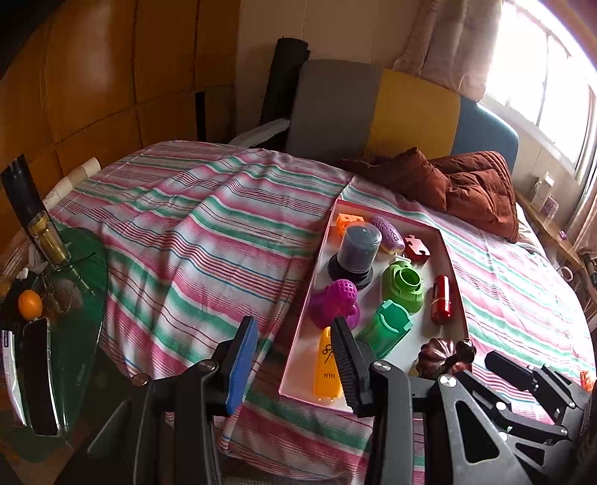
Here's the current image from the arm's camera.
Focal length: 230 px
Depth to pixel (389, 387), please. Tell me briefly. I'd estimate 64 mm.
closest to cam between pixel (383, 182) and pixel (347, 312)? Tell me briefly. That would be pixel (347, 312).
What depth does the camera see pixel (390, 319) at? Tell me briefly. About 180 mm.
Find the real distance, not the image one, between pixel (389, 387) and pixel (383, 182). Tell me briefly. It's about 487 mm.
Less than 600 mm from the camera: is that where pixel (309, 250) is? Yes or no? Yes.
